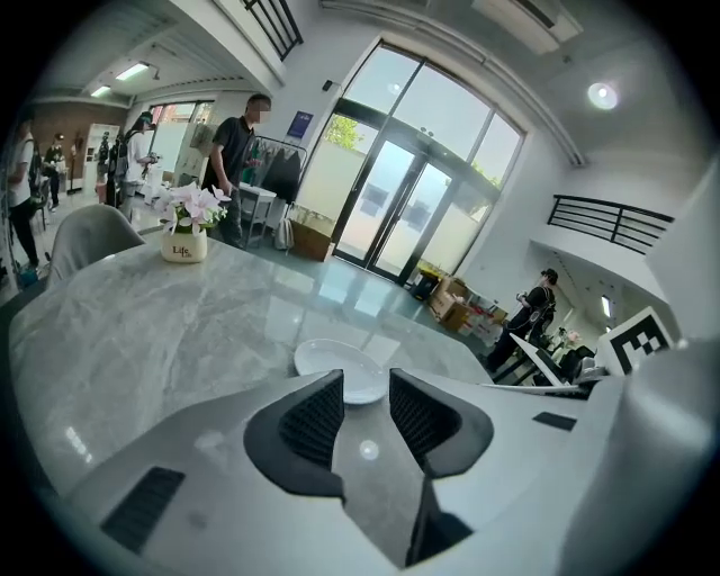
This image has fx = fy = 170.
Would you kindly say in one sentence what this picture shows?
This is a fisheye view from a gripper over a shiny grey table with a plate and a flower pot, in a bright room where several people are standing.
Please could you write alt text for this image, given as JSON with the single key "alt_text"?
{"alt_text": "Fisheye view of a gripper above a marble-patterned table with a white plate and potted flowers, with people and tall glass doors in the background"}
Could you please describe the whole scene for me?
A gripper with dark, textured fingers reaches over a glossy grey marble-patterned table that holds a white plate and a pot of pale flowers. Behind it is a bright, high-ceilinged room with tall glass doors, cardboard boxes and a rack of dark clothes. Several people are standing around the room.
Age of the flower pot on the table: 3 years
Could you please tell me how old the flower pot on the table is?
The flower pot on the table is 3 years old.
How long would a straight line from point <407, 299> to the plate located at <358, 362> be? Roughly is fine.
roughly 9ft
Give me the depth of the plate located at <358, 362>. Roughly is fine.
The plate located at <358, 362> sits about 1ft away.
